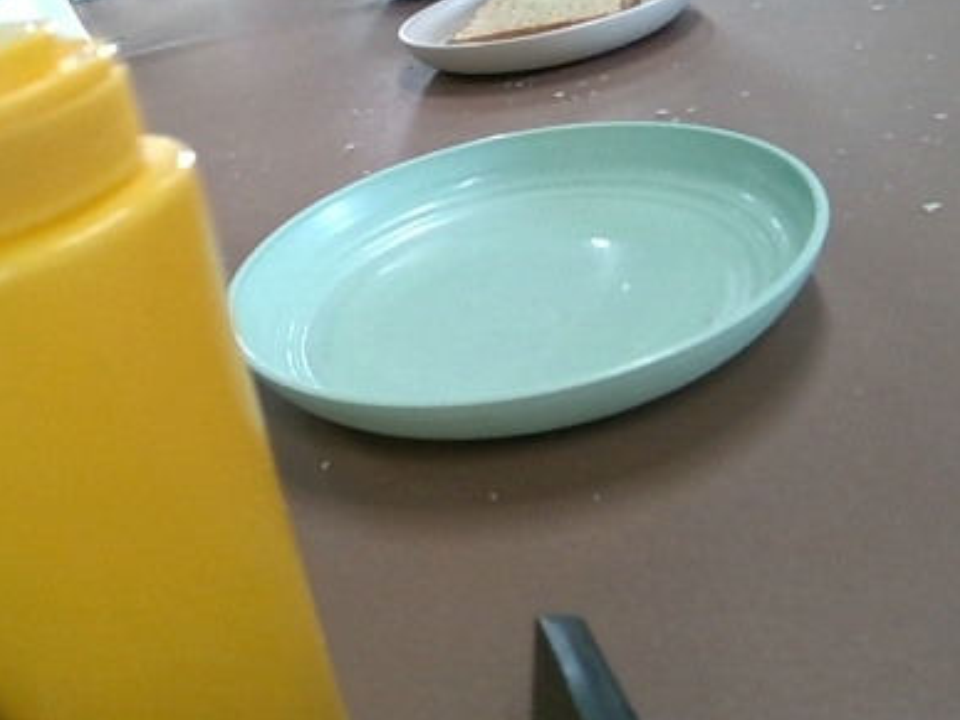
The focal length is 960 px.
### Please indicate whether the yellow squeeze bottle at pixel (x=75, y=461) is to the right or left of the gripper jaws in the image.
left

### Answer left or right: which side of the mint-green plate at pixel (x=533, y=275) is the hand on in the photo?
left

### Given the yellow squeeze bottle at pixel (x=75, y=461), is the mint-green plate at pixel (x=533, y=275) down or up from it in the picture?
up

